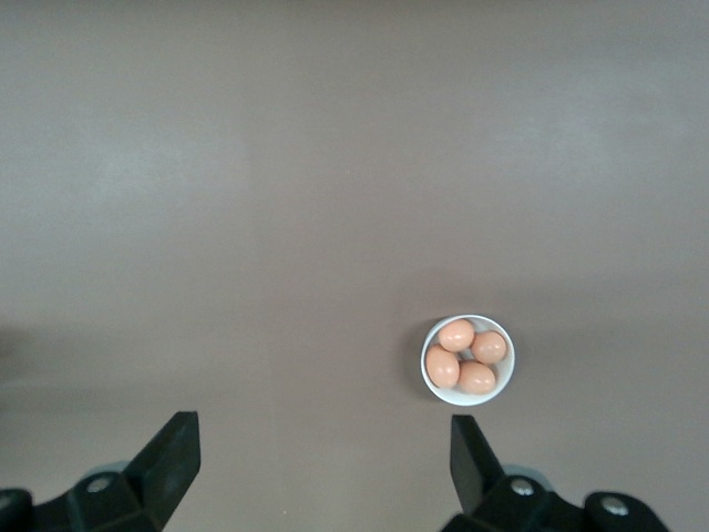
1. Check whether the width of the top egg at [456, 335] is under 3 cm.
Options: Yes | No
No
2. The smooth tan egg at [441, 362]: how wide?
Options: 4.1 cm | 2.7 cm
4.1 cm
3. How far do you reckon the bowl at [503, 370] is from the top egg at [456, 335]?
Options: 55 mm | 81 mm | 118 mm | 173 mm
81 mm
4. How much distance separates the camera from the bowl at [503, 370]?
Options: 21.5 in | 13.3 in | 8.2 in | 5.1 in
21.5 in
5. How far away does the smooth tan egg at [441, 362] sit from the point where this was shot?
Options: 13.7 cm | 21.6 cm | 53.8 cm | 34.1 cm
53.8 cm
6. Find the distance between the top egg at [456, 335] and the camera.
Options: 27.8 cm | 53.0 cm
53.0 cm
